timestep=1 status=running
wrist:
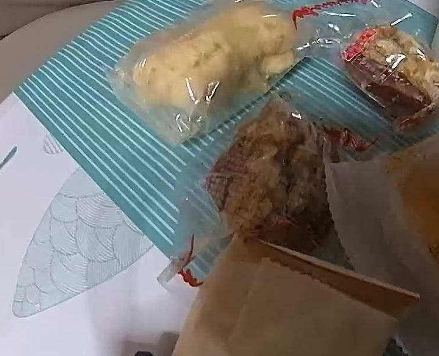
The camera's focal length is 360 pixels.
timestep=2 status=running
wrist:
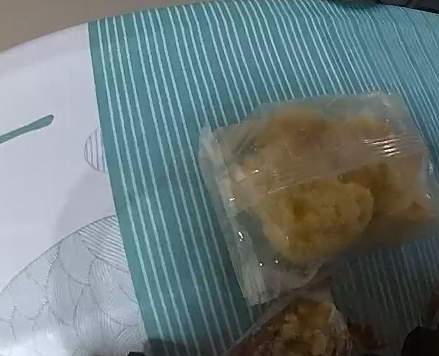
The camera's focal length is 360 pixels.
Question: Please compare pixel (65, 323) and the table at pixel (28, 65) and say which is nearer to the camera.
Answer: pixel (65, 323)

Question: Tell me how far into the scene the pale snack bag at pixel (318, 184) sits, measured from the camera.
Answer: 109 mm

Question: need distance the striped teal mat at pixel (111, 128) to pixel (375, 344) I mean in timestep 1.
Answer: 147 mm

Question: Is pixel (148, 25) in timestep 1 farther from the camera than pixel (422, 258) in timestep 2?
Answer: yes

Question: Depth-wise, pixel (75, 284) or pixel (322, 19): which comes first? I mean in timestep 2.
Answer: pixel (75, 284)

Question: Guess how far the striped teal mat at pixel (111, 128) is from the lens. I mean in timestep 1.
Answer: 172 mm

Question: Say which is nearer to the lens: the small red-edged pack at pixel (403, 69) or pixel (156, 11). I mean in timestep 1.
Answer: the small red-edged pack at pixel (403, 69)

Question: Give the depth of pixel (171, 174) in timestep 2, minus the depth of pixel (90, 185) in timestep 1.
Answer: -22 mm

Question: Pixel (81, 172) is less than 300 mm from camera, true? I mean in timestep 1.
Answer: yes

